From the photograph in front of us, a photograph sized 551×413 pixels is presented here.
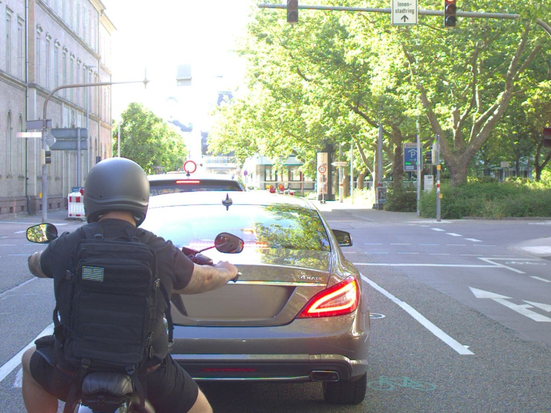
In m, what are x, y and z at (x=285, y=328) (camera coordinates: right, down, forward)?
(0.06, 0.72, 7.89)

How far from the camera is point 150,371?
487 centimetres

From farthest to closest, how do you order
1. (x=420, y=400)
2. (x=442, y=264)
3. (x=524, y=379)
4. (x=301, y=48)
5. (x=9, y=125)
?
1. (x=301, y=48)
2. (x=9, y=125)
3. (x=442, y=264)
4. (x=524, y=379)
5. (x=420, y=400)

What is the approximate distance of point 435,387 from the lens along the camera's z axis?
9990 millimetres

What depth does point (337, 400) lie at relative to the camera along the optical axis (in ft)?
27.2

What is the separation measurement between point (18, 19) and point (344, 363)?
48.9 m

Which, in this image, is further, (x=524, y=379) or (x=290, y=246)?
(x=524, y=379)

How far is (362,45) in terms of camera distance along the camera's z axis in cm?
6001

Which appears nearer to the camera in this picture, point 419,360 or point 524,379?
point 524,379

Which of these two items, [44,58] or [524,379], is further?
[44,58]

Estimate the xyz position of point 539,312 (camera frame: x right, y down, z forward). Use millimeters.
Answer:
(3175, 1265, 16039)

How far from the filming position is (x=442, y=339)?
12999 mm

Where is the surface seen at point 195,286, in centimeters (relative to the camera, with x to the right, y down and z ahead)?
(-31, 31, 519)

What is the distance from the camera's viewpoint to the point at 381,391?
9568 mm

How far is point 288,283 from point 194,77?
145ft

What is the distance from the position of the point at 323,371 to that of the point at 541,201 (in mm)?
46076

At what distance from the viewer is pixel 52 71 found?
63116 millimetres

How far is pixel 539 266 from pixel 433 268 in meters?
2.62

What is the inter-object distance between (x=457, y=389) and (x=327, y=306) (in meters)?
2.35

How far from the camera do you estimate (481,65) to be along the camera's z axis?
60.4 m

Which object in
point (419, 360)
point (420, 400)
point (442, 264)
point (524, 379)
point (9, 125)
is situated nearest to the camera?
point (420, 400)

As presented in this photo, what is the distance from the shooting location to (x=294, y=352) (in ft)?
25.8

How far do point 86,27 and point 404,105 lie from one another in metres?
19.6
